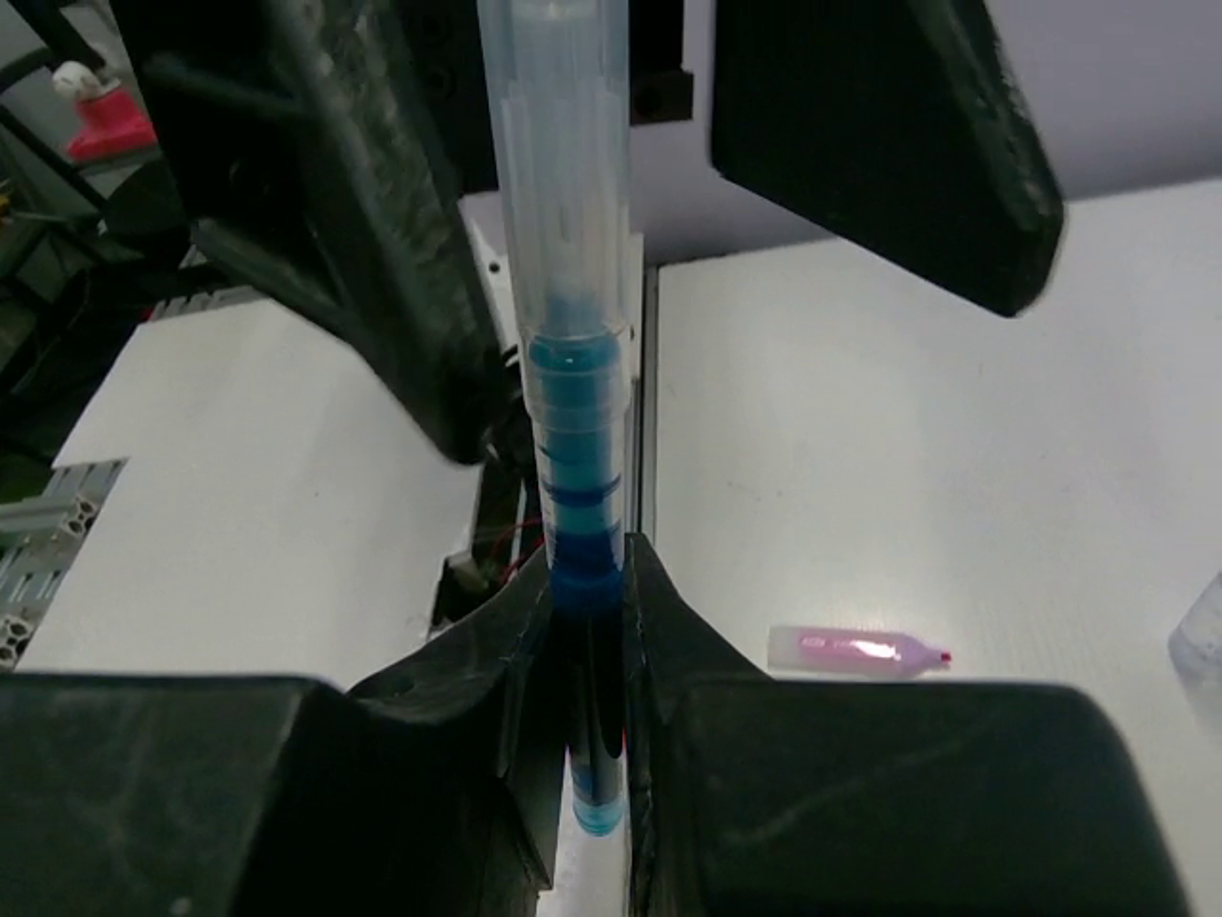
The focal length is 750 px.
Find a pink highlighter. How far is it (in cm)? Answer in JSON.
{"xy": [871, 654], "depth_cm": 44.3}
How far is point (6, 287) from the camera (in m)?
2.405
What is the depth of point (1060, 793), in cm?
3.1
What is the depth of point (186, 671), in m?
0.554
